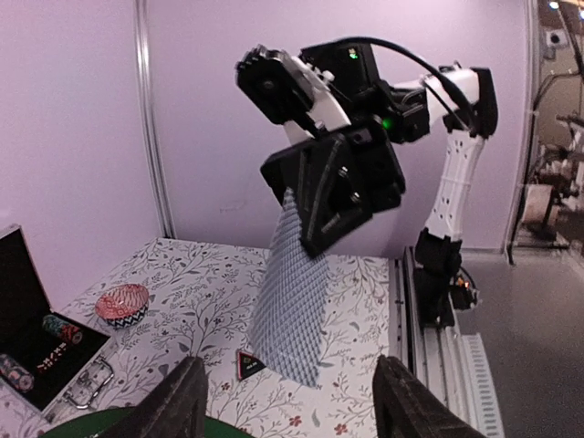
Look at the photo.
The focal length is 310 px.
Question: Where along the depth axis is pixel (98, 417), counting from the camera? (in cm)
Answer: From the lens, pixel (98, 417) is about 33.9 centimetres away.

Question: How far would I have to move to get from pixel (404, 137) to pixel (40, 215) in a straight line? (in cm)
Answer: The 3D distance between pixel (404, 137) and pixel (40, 215) comes to 69.9 centimetres.

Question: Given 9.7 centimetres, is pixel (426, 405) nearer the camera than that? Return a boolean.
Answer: True

